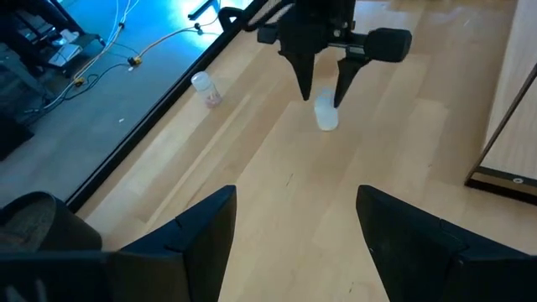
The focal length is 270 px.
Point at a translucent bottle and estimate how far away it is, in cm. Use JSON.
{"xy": [202, 83], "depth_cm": 48.9}
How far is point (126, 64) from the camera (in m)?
2.785
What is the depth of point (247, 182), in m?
0.405
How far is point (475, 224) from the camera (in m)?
0.293
